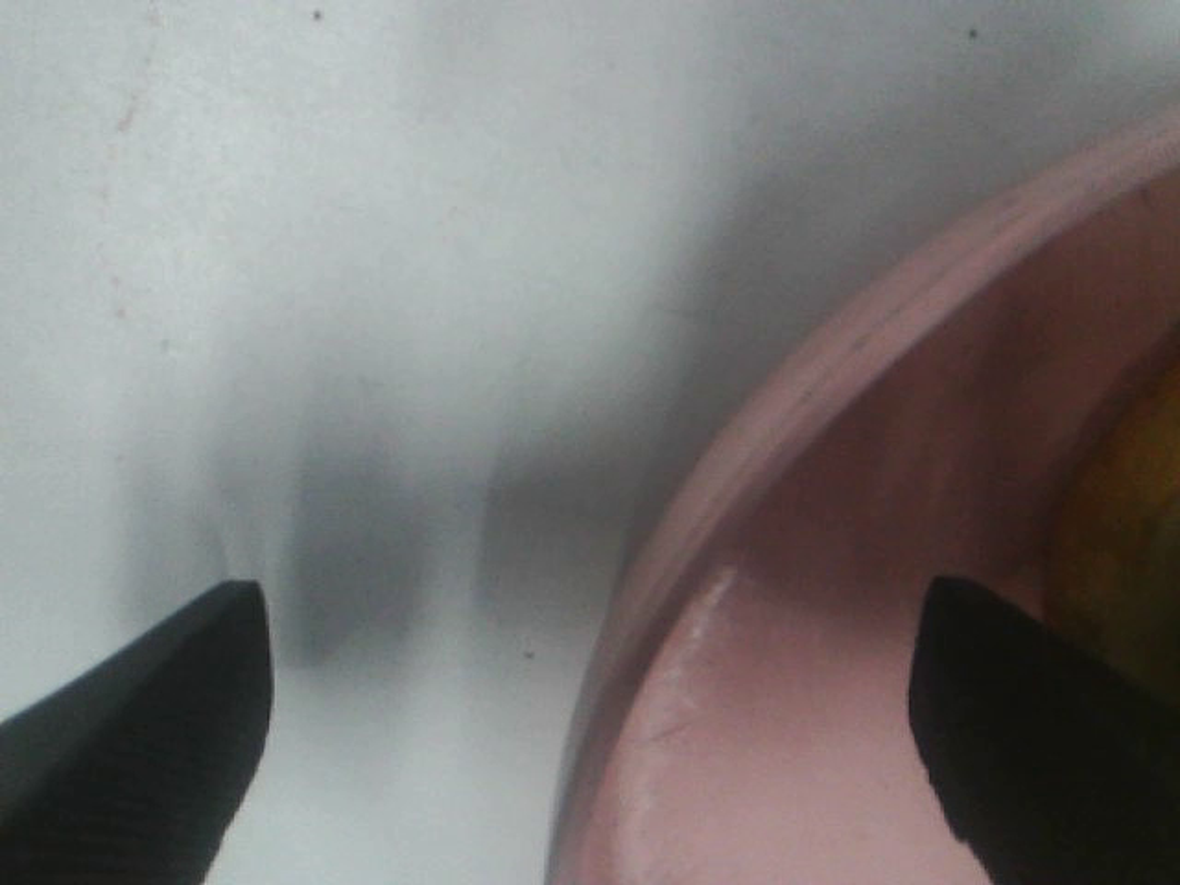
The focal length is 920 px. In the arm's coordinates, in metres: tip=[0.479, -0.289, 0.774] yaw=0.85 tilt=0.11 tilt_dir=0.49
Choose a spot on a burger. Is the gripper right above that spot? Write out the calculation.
Burger: at (1142, 500)
Where the gripper would land: (583, 606)
Offset right in the image ≈ 0.066 m
Offset up in the image ≈ 0.022 m
Image right, in the arm's axes = (cos(yaw), sin(yaw)) = (cos(0.85), sin(0.85)) = (0.660, 0.751)
Image up, in the arm's axes = (-sin(yaw), cos(yaw)) = (-0.751, 0.660)
Move = offset right · image right + offset up · image up = 0.066 · (0.660, 0.751) + 0.022 · (-0.751, 0.660) = (0.027, 0.064) m
Target = tip + move = (0.479, -0.289) + (0.027, 0.064) = (0.506, -0.225) m
Length of the move = √(0.027² + 0.064²) = 0.069 m
Lined up (within 0.02 m)? 0.069 ≥ 0.02, so no
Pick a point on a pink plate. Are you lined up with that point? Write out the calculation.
Pink plate: at (812, 629)
Where the gripper would land: (583, 606)
Offset right in the image ≈ 0.031 m
Offset up in the image ≈ -0.002 m
Image right, in the arm's axes = (cos(yaw), sin(yaw)) = (cos(0.85), sin(0.85)) = (0.660, 0.751)
Image up, in the arm's axes = (-sin(yaw), cos(yaw)) = (-0.751, 0.660)
Move = offset right · image right + offset up · image up = 0.031 · (0.660, 0.751) + (-0.002) · (-0.751, 0.660) = (0.022, 0.022) m
Target = tip + move = (0.479, -0.289) + (0.022, 0.022) = (0.501, -0.267) m
Length of the move = √(0.022² + 0.022²) = 0.031 m
Lined up (within 0.02 m)? 0.031 ≥ 0.02, so no
